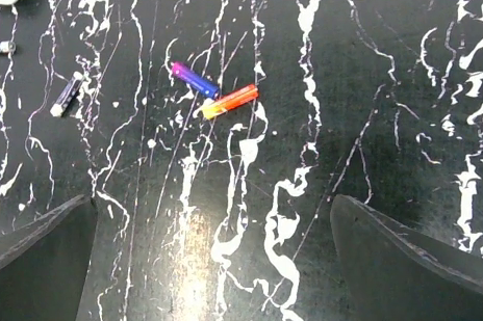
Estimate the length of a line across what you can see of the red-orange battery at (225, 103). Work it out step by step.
True size: about 4.4 cm
Edges: (203, 114), (257, 89)
Size in the image = sqrt((257 - 203)^2 + (114 - 89)^2) = 60 px
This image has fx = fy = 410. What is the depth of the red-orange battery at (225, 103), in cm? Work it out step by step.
Distance from the camera = focal length * true size / size in the image = 410 * 4.4 / 60 = 30.1 cm
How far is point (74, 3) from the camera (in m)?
0.368
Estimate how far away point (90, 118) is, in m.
0.348
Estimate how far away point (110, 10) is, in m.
0.355
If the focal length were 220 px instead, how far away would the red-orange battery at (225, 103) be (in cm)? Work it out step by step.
Distance from the camera = focal length * true size / size in the image = 220 * 4.4 / 60 = 16.1 cm
